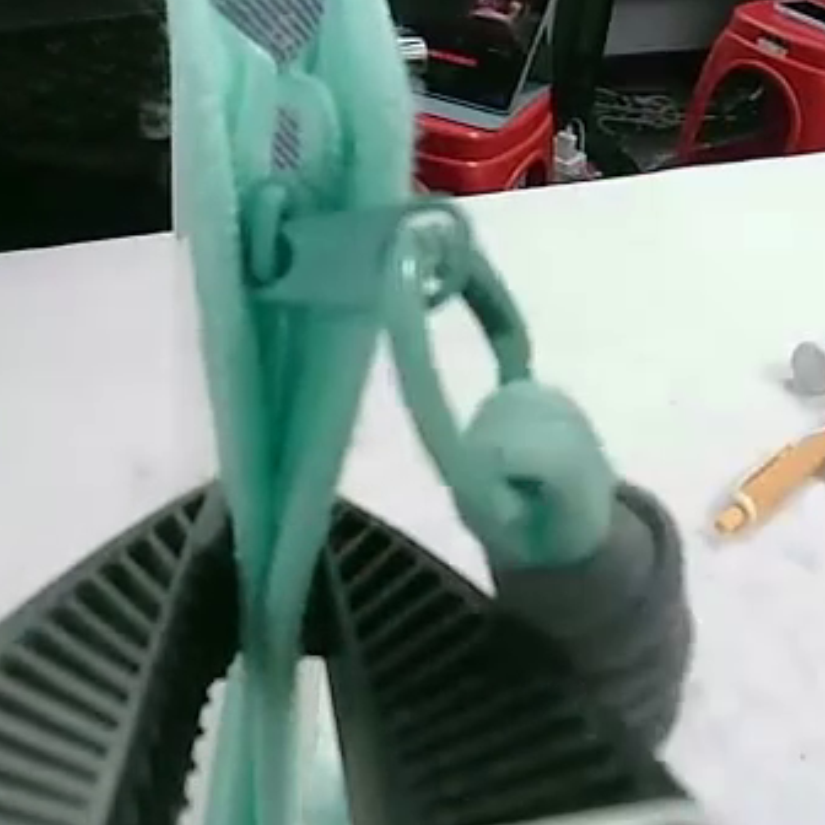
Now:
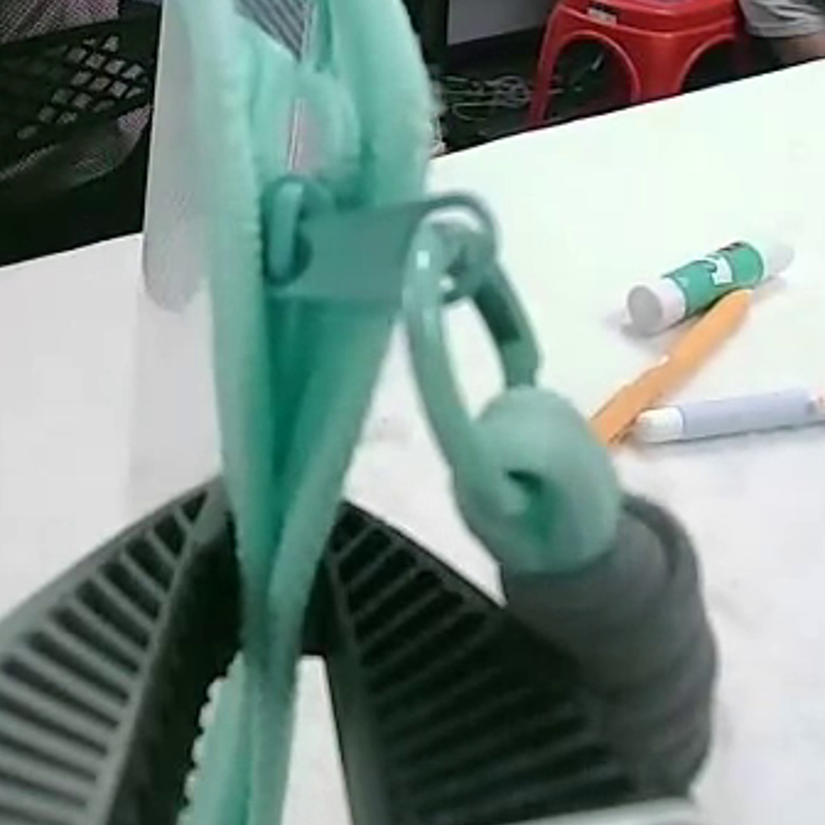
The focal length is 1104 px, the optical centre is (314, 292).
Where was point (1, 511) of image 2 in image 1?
[153, 464]
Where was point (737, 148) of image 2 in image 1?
out of view
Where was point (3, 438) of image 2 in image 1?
[160, 394]
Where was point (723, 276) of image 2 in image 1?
out of view
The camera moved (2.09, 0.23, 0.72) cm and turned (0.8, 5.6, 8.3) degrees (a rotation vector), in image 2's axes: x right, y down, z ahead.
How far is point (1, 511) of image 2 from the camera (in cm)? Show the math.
Match in image 1: (153, 464)
Lens distortion: small
With the camera's turn undone = (153, 464) rotated by (-0.8, -5.6, -8.3) degrees = (69, 513)
Shift in x = 69 - 1 = 68 px
Pixels from centre = 69 - 314 = -245 px
Depth = (focal length * move right - pixels from centre * move ahead) / shift = (1104 * 2.09 - (-245) * 0.72) / 68 = (2307.36 - (-176.4)) / 68 = 2483.76 / 68 = 36.5 cm
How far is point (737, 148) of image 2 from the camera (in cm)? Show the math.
Match in image 1: out of view, so can't triangulate
Depth: about 57.6 cm
